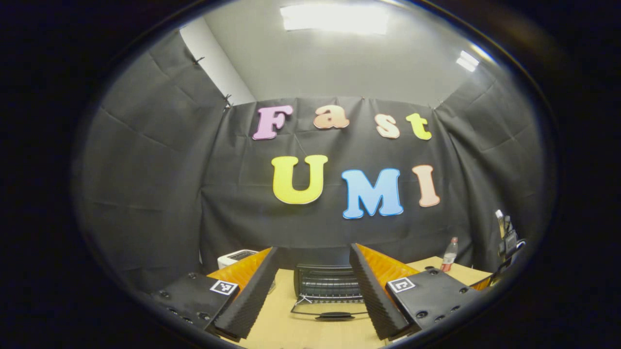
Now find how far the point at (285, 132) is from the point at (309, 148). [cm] 24.9 cm
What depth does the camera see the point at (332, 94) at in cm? 222.0 cm
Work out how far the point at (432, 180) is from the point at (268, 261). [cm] 116.8 cm
